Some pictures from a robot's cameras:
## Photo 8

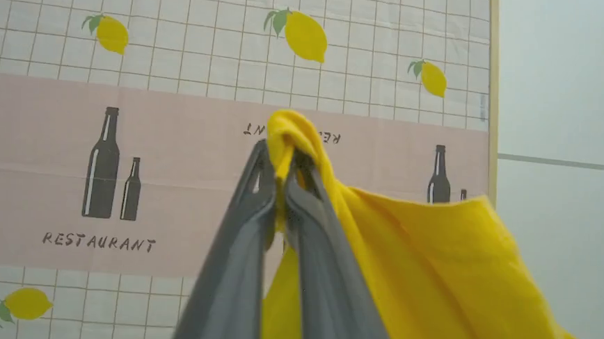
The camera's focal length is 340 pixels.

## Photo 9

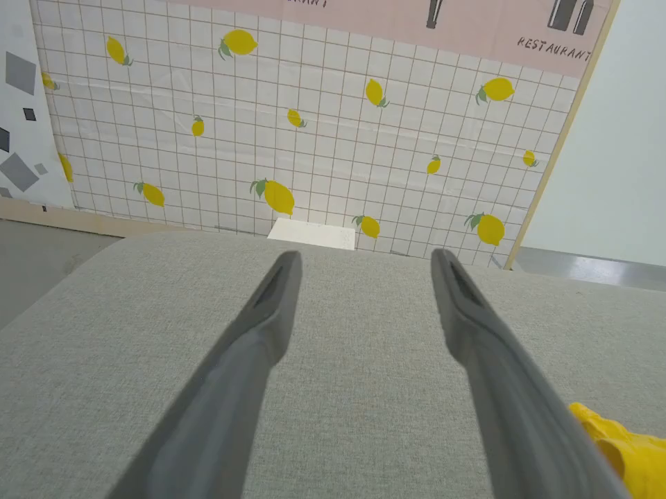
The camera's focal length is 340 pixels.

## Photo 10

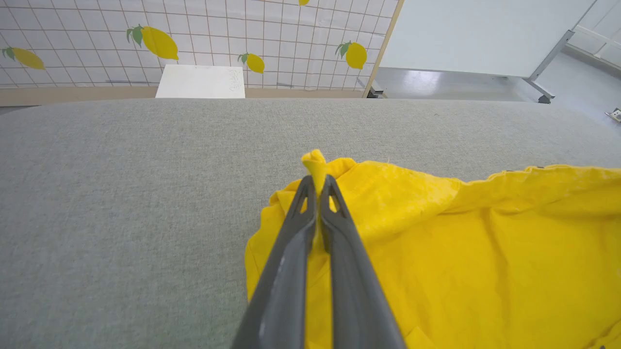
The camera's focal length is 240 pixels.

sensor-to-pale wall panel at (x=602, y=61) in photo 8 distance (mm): 814
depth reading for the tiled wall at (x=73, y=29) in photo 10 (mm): 561
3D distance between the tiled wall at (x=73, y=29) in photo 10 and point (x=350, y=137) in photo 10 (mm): 773
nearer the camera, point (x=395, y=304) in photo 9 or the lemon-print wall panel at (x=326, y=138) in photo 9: point (x=395, y=304) in photo 9
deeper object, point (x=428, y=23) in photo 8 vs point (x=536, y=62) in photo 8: point (x=536, y=62) in photo 8
